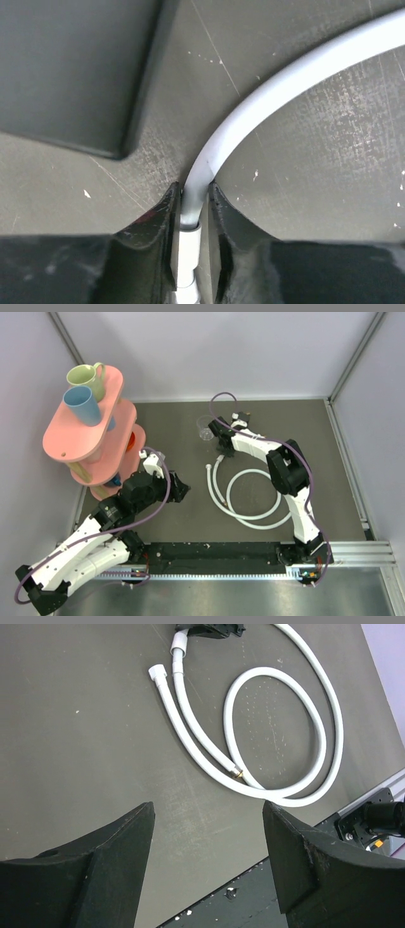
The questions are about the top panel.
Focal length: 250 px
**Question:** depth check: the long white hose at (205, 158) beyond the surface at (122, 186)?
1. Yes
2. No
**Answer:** 2. No

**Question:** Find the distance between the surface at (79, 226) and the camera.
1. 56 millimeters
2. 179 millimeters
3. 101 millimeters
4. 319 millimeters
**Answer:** 2. 179 millimeters

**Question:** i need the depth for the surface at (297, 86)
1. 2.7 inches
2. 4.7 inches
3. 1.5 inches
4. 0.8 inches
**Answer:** 2. 4.7 inches

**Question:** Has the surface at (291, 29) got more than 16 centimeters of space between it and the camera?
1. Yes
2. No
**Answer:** 2. No

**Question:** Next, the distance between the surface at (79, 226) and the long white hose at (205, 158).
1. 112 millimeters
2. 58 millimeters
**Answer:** 1. 112 millimeters

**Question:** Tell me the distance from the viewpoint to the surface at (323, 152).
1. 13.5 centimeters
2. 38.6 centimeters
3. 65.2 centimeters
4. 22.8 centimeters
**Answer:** 1. 13.5 centimeters

